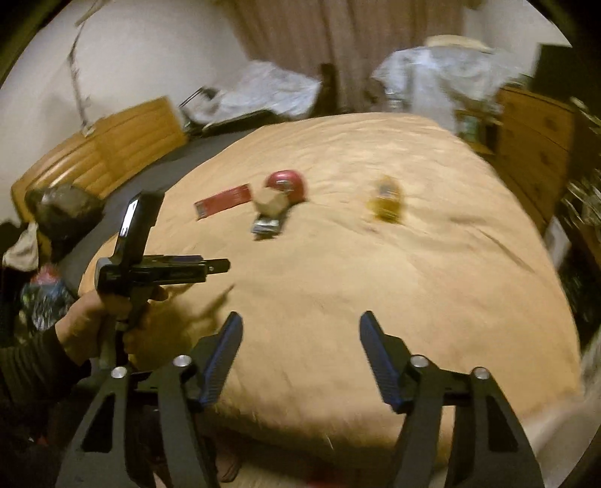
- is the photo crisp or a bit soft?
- a bit soft and blurry
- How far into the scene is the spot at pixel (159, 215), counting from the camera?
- Around 577 mm.
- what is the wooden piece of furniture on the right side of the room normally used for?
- it looks like a chest of drawers, which is normally used for storing clothes and other belongings.
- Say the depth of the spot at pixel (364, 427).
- Around 152 mm.
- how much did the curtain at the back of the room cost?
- i can't tell what the curtain cost from a photo.
